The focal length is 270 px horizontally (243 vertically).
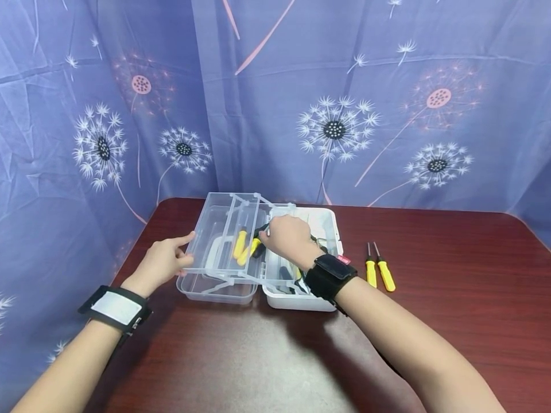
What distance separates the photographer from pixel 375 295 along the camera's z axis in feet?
1.205

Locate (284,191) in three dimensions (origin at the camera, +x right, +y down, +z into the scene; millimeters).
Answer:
(24, -48, 768)

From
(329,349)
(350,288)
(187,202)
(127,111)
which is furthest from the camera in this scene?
(187,202)

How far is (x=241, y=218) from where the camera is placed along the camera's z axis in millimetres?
621

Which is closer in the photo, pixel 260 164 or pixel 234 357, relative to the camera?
pixel 234 357

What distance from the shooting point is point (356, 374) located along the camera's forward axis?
462mm

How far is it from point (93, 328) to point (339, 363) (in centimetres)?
38.9

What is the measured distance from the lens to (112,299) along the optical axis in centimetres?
37.1

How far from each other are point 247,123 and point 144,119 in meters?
0.240

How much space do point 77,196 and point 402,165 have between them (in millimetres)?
685

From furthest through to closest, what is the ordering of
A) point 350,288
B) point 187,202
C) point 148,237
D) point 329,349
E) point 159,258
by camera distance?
1. point 187,202
2. point 148,237
3. point 329,349
4. point 159,258
5. point 350,288

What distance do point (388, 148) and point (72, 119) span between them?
24.63 inches

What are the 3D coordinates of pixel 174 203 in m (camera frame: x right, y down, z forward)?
(-0.297, -0.009, 0.783)

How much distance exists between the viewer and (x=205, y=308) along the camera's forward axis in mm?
543

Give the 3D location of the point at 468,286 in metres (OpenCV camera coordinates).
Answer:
(0.393, 0.181, 0.587)

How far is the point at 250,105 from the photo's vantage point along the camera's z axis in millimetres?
572

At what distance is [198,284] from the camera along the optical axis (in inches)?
23.30

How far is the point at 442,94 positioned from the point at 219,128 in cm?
46.2

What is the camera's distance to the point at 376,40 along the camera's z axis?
0.482m

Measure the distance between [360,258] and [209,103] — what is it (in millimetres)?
505

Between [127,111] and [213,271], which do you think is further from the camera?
[127,111]

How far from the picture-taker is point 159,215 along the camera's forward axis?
74.5 cm
